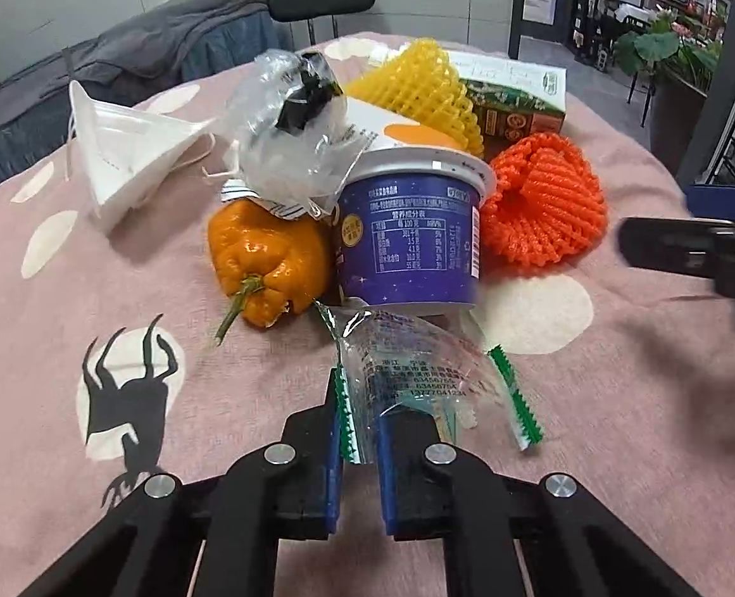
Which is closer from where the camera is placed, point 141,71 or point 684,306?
point 684,306

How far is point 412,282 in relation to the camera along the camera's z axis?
0.151m

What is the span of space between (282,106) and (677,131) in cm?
220.7

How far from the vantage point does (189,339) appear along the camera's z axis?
0.162 m

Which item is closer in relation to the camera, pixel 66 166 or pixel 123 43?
pixel 66 166

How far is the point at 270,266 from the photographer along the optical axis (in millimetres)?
154

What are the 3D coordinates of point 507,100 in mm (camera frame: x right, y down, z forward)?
(84, -117, 199)

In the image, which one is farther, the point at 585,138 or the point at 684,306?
the point at 585,138

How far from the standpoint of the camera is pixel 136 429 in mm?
129

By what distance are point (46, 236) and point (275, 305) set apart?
24.2cm

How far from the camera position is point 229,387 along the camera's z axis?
0.145 meters

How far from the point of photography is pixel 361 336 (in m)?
0.130

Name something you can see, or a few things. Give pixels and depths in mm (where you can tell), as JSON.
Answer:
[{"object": "orange pepper", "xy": [266, 263], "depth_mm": 153}, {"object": "white face mask", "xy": [133, 155]}, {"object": "yellow foam net", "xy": [424, 92]}, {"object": "pink dotted tablecloth", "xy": [12, 301]}, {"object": "crumpled clear bag", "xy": [291, 130]}, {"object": "purple cup", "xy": [411, 237], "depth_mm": 151}]

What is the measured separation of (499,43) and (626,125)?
67.83 inches

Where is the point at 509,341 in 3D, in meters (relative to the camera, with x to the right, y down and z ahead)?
(0.066, 0.020, 0.172)

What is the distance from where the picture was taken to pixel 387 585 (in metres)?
0.094

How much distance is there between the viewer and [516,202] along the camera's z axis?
0.652 ft

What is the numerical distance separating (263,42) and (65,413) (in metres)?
1.034
